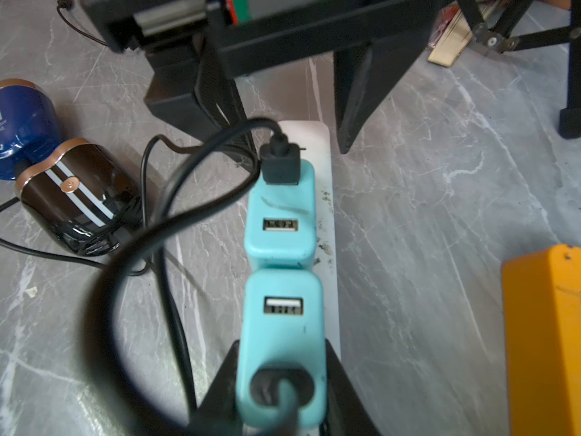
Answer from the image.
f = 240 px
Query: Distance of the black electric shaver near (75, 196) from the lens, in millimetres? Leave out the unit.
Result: 136
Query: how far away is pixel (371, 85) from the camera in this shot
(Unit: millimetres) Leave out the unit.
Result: 90
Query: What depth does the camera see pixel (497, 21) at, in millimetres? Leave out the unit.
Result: 210
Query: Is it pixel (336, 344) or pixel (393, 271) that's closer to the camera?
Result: pixel (336, 344)
